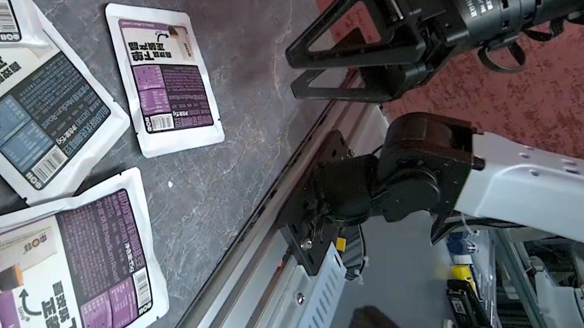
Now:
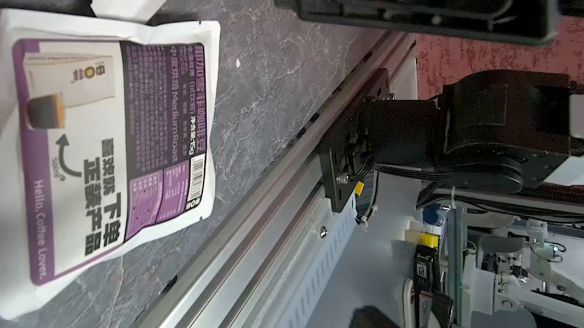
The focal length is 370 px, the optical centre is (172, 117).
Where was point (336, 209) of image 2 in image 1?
[311, 273]
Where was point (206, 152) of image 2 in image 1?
[146, 265]
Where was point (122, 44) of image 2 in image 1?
[57, 215]
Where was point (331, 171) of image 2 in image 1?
[293, 241]
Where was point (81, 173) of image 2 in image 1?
[40, 312]
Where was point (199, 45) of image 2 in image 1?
[122, 190]
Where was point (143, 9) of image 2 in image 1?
[69, 186]
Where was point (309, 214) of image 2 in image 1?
[282, 285]
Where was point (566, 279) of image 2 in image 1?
out of view
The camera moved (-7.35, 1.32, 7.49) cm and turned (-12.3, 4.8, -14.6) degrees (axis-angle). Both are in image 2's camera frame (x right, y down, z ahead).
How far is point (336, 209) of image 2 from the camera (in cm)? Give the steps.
In image 1: (311, 273)
Lens distortion: small, but non-square pixels can throw off triangulation
Depth ≈ 34.1 cm
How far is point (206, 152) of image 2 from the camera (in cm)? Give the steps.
In image 1: (146, 265)
Lens distortion: small, but non-square pixels can throw off triangulation
Depth ≈ 19.1 cm
